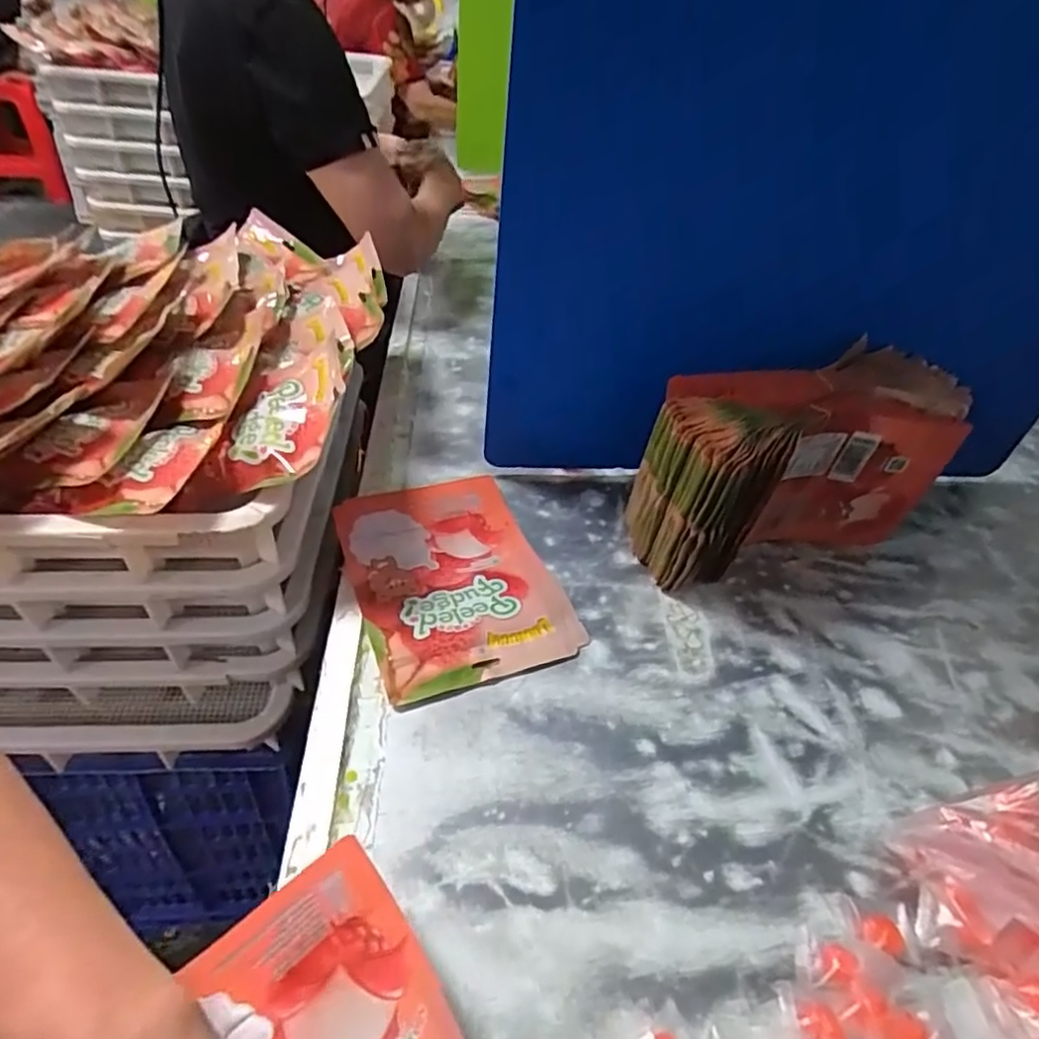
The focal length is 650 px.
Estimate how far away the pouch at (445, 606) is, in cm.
58.0
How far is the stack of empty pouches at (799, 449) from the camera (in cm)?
60.8
